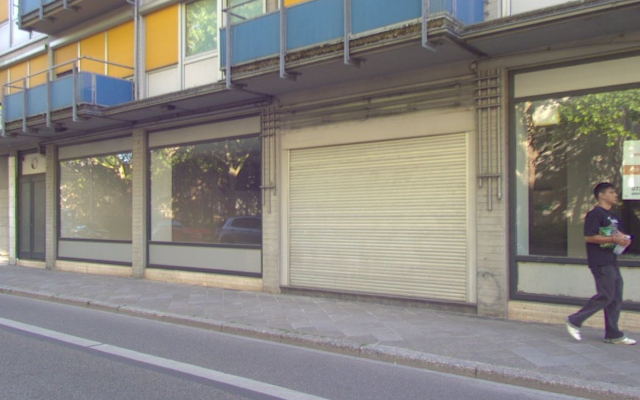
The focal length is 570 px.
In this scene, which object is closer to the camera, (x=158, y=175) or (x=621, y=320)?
(x=621, y=320)

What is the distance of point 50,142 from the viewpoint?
1487 centimetres

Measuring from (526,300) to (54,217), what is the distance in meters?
12.3

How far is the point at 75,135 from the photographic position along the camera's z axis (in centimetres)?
1440

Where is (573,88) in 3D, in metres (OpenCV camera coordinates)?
(3.22, -1.39, 7.79)

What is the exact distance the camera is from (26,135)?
46.8 feet

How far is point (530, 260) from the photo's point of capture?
26.4 ft

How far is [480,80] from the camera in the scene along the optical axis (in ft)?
27.5

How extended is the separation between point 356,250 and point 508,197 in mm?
2554

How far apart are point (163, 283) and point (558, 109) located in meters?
8.20

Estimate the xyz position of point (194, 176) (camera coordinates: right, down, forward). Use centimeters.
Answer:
(-431, -79, 1928)

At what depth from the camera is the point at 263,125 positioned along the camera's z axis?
34.8 ft

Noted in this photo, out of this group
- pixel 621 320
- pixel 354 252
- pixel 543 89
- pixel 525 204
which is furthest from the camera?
pixel 354 252

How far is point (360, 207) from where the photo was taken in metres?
9.57

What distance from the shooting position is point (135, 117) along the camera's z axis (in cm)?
1215

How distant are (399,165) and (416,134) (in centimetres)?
54

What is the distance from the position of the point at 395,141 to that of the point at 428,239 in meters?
1.59

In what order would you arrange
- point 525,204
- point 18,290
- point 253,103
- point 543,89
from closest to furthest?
point 543,89, point 525,204, point 253,103, point 18,290

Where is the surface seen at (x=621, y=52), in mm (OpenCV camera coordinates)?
(3642, -1739, 7478)

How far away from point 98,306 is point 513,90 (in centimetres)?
748

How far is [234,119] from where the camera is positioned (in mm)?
11170

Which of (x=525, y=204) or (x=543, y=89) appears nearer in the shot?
(x=543, y=89)

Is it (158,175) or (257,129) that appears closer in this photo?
(257,129)
